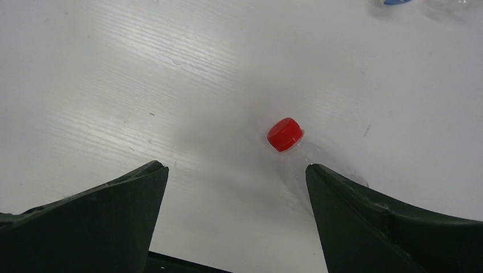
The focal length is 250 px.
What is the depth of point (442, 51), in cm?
28.1
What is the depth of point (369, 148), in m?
0.29
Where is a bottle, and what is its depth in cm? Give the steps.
Position in the image: (301, 153)
Edge pixels: (287, 186), (330, 147)
Apparent span = sqrt((330 - 287)**2 + (186 - 147)**2) = 58 px
Physical span ~ 6.7 cm
Distance from the camera = focal length * physical span / apparent span = 250 * 6.7 / 58 = 28.9 cm
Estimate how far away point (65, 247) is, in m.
0.06
